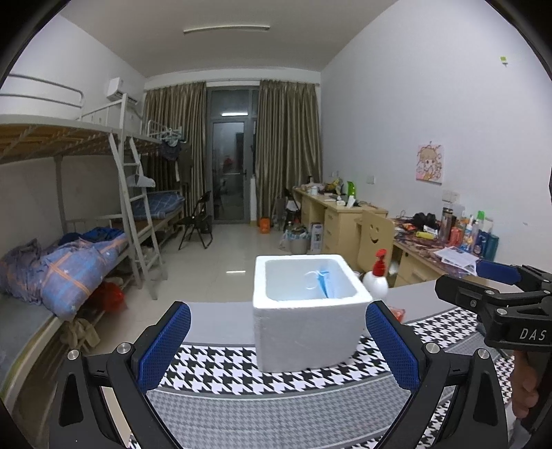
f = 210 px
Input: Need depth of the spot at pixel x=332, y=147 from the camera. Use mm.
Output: 3161 millimeters
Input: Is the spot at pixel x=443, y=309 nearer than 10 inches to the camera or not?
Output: Nope
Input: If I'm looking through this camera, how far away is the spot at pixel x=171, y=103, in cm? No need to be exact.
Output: 290 centimeters
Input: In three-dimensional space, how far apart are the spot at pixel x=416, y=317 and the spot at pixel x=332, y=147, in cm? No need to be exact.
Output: 325 centimeters
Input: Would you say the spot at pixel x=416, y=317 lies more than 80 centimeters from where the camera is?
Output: Nope
